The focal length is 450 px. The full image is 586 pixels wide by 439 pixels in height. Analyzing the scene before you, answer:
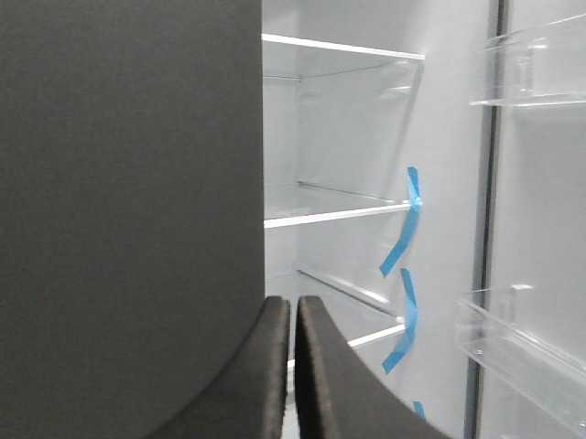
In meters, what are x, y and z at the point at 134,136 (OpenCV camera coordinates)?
(-0.112, -0.046, 0.320)

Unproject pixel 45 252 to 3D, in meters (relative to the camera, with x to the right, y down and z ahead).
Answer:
(-0.167, 0.035, 0.307)

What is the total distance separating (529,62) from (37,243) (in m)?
0.485

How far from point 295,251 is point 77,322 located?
64.0 centimetres

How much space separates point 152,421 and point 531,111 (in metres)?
0.474

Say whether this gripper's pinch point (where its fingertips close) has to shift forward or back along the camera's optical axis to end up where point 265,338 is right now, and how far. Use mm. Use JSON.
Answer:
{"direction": "back", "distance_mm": 28}

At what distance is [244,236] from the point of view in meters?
0.376

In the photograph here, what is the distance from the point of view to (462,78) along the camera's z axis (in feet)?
1.962

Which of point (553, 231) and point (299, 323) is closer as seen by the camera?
point (299, 323)

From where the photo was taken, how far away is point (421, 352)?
699 mm

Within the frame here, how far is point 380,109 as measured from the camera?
742 mm

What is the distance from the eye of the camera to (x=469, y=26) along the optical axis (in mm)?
583

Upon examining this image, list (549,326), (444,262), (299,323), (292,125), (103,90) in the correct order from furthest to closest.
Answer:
1. (292,125)
2. (444,262)
3. (549,326)
4. (103,90)
5. (299,323)

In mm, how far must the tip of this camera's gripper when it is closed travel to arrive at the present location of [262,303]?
271

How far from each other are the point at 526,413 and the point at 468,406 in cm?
12.0

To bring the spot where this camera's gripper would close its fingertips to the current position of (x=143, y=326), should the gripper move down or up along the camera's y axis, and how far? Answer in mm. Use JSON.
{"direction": "down", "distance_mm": 63}

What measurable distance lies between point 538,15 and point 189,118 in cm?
38.2

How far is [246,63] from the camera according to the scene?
0.350 m

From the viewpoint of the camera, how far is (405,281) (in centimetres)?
71.7

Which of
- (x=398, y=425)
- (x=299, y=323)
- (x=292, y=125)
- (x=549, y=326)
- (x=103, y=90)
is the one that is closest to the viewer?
(x=398, y=425)

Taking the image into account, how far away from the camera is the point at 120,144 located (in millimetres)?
317

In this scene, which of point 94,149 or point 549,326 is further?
point 549,326

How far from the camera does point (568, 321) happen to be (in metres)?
0.456

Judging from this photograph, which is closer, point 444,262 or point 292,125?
point 444,262

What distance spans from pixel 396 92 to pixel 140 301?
51.8cm

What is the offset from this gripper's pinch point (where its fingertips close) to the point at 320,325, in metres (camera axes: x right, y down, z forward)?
(0.006, -0.006, -0.019)

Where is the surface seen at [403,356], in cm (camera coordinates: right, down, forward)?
(17.6, 24.9, 72.8)
